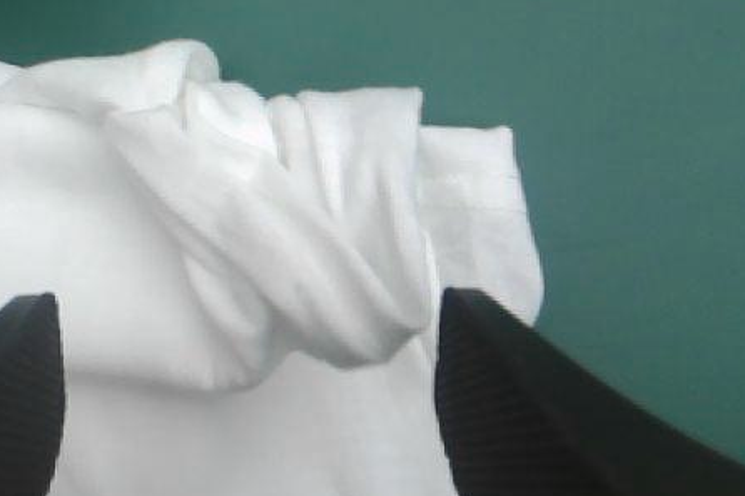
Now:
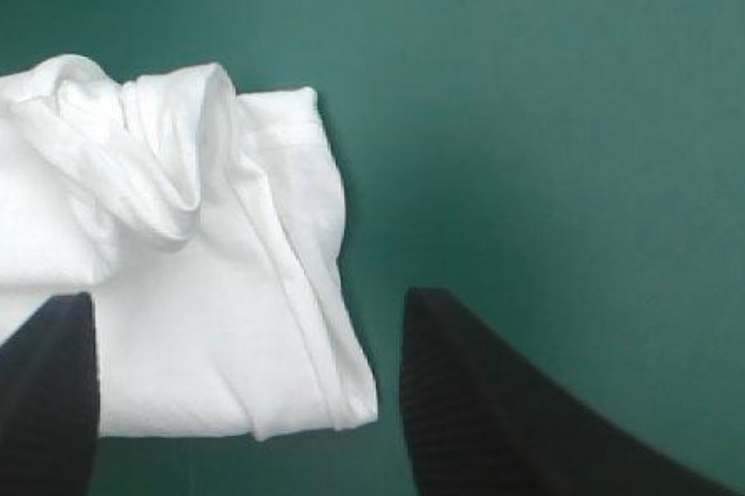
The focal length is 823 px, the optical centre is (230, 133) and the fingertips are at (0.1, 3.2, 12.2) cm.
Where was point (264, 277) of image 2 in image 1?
[415, 380]
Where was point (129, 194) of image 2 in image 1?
[308, 282]
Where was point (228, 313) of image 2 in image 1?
[362, 424]
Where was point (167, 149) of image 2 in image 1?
[362, 215]
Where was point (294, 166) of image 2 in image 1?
[482, 237]
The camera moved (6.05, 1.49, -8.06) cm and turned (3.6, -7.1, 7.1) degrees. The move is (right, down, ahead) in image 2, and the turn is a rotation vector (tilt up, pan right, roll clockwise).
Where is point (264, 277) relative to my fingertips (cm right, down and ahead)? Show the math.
In image 1: (415, 380)
Lens distortion: small
Corrected for the turn = (415, 380) rotated by (-3.6, 7.1, -7.1) degrees = (566, 415)
Disparity in x = 566 - 264 = 302 px
Pixels from centre = 566 - 230 = 336 px
Depth = (focal length * move right - pixels from centre * move ahead) / disparity = (823 * 6.05 - 336 * (-8.06)) / 302 = (4979.15 - (-2708.16)) / 302 = 7687.31 / 302 = 25.5 cm
Right of the camera = (x - centre x) * depth / focal length = (264 - 230) * 25.5 / 823 = 1.1 cm
Down from the camera = (y - centre y) * depth / focal length = (277 - 133) * 25.5 / 823 = 4.5 cm
From the fingertips = (right, down, depth) - fingertips = (1.1, 4.5, 25.5) - (0.1, 3.2, 12.2) = (1.0, 1.3, 13.3) cm
Between the fingers? no
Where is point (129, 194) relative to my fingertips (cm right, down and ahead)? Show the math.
In image 1: (308, 282)
Lens distortion: small
Corrected for the turn = (308, 282) rotated by (-3.6, 7.1, -7.1) degrees = (436, 322)
Disparity in x = 436 - 129 = 307 px
Pixels from centre = 436 - 230 = 206 px
Depth = (focal length * move right - pixels from centre * move ahead) / disparity = (823 * 6.05 - 206 * (-8.06)) / 307 = (4979.15 - (-1660.36)) / 307 = 6639.51 / 307 = 21.6 cm
Right of the camera = (x - centre x) * depth / focal length = (129 - 230) * 21.6 / 823 = -2.7 cm
Down from the camera = (y - centre y) * depth / focal length = (194 - 133) * 21.6 / 823 = 1.6 cm
From the fingertips = (right, down, depth) - fingertips = (-2.7, 1.6, 21.6) - (0.1, 3.2, 12.2) = (-2.8, -1.6, 9.4) cm
Between the fingers? no
